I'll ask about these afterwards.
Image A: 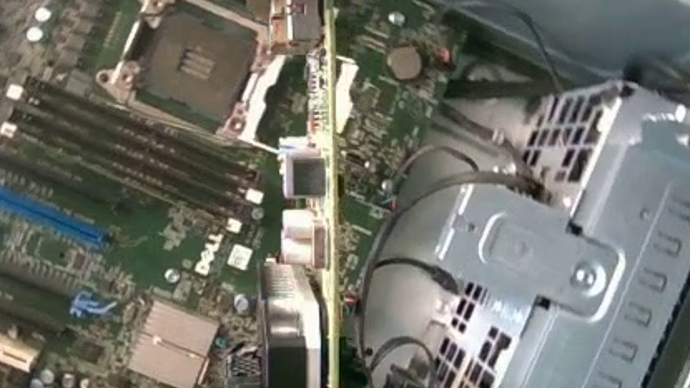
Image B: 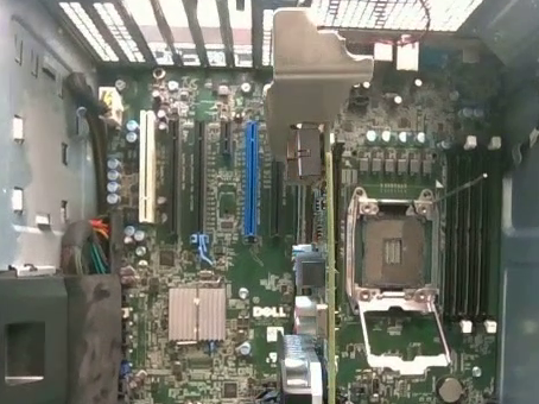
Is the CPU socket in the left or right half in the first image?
left
